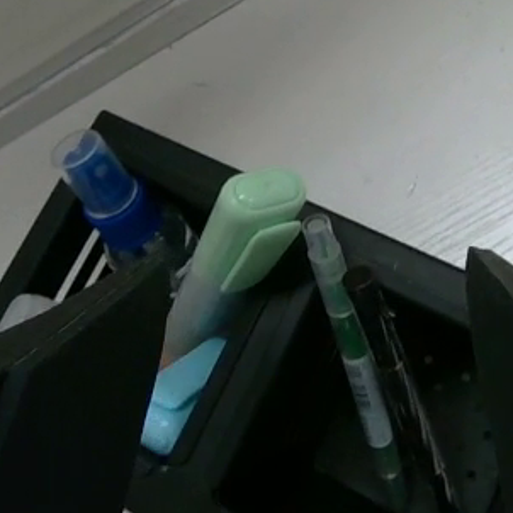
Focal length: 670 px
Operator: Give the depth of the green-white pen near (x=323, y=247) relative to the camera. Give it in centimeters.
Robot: Maybe 18.7 centimeters.
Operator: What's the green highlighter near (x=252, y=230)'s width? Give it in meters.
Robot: Close to 0.020 meters.
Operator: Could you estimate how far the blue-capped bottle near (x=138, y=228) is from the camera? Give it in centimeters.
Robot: Roughly 22.7 centimeters.
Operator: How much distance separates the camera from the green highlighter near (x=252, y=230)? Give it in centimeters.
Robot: About 16.9 centimeters from the camera.
